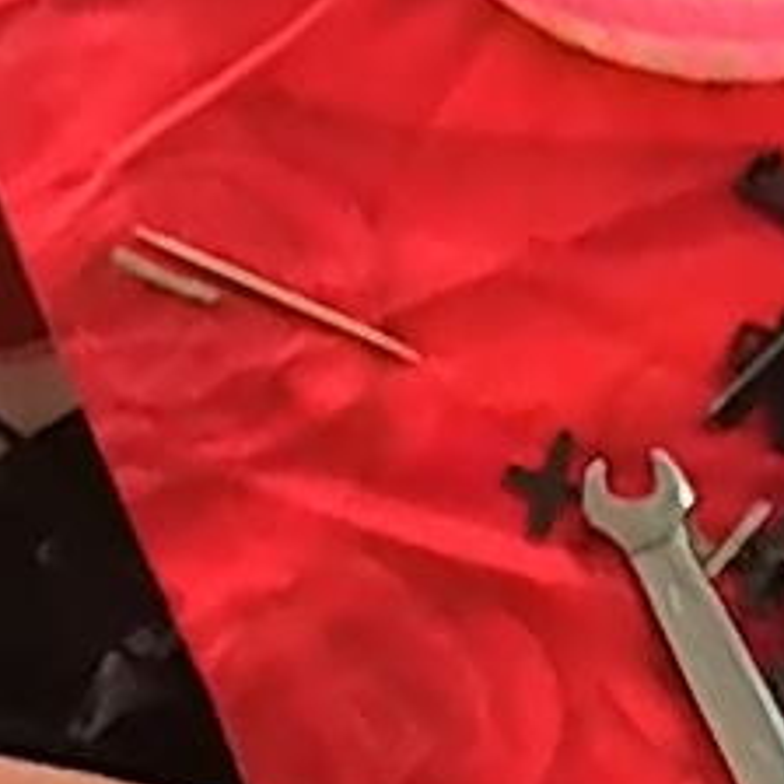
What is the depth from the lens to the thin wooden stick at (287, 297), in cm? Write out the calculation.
Opposite edges: (131, 239), (420, 358)
True span across the view ≈ 5.9 cm
Span in pixels = √((420 − 131)² + (358 − 239)²) = 313 px
Focal length ≈ 2000 px
Distance from the camera = focal length × true span ÷ span in pixels = 2000 × 5.9 ÷ 313 = 37.7 cm
